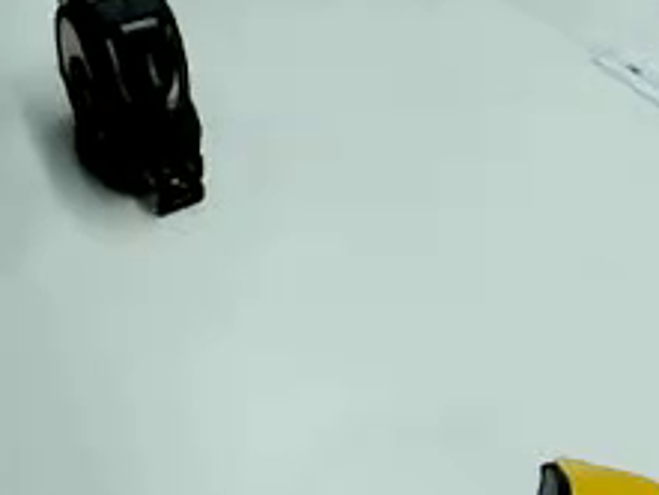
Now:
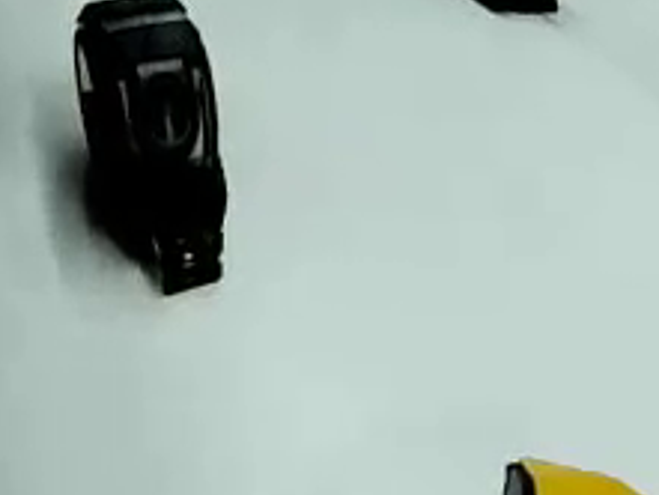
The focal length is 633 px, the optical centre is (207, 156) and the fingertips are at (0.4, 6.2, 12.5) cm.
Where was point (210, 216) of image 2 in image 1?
[189, 148]
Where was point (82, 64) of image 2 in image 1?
[66, 34]
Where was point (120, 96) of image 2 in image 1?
[108, 52]
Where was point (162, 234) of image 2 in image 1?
[151, 167]
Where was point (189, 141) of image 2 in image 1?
[167, 86]
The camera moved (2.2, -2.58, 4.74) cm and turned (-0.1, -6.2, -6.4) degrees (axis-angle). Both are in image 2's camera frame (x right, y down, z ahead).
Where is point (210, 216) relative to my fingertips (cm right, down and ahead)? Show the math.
Match in image 1: (189, 148)
Lens distortion: small
Corrected for the turn = (189, 148) rotated by (0.1, 6.2, 6.4) degrees = (259, 149)
Disparity in y = 149 − 216 = -67 px
Pixels from centre = 149 − 156 = -7 px
Depth = (focal length × move down − pixels from centre × move ahead) / disparity = (633 × (-2.58) − (-7) × 4.74) / (-67) = (-1633.14 − (-33.18)) / (-67) = -1599.96 / (-67) = 23.9 cm
Right of the camera = (x − centre x) × depth / focal length = (210 − 207) × 23.9 / 633 = 0.1 cm
Down from the camera = (y − centre y) × depth / focal length = (216 − 156) × 23.9 / 633 = 2.3 cm
Offset = (right, down, depth) − fingertips = (0.1, 2.3, 23.9) − (0.4, 6.2, 12.5) = (-0.3, -3.9, 11.4) cm
Between the fingers? no
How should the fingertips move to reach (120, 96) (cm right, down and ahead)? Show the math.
Match in image 1: (108, 52)
Lens distortion: small
Corrected for the turn = (108, 52) rotated by (0.1, 6.2, 6.4) degrees = (189, 45)
Disparity in x = 189 − 120 = 69 px
Pixels from centre = 189 − 207 = -18 px
Depth = (focal length × move right − pixels from centre × move ahead) / disparity = (633 × 2.2 − (-18) × 4.74) / 69 = (1392.6 − (-85.32)) / 69 = 1477.92 / 69 = 21.4 cm
Right of the camera = (x − centre x) × depth / focal length = (120 − 207) × 21.4 / 633 = -2.9 cm
Down from the camera = (y − centre y) × depth / focal length = (96 − 156) × 21.4 / 633 = -2.0 cm
Offset = (right, down, depth) − fingertips = (-2.9, -2.0, 21.4) − (0.4, 6.2, 12.5) = (-3.3, -8.2, 8.9) cm
Between the fingers? no
